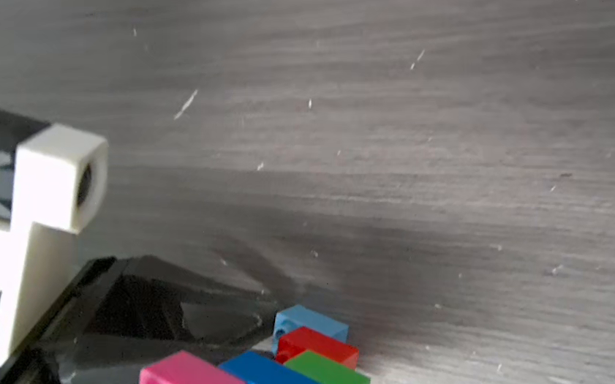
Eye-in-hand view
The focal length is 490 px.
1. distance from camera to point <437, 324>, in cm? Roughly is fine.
22 centimetres
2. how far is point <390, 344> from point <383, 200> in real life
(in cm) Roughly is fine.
7 centimetres
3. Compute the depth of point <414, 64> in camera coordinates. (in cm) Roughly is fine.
22 centimetres
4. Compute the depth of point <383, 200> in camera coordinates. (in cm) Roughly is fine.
23 centimetres
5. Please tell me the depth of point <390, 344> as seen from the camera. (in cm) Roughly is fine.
23 centimetres
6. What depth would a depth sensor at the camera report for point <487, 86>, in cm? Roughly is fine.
20 centimetres
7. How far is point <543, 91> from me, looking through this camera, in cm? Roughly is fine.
19 centimetres
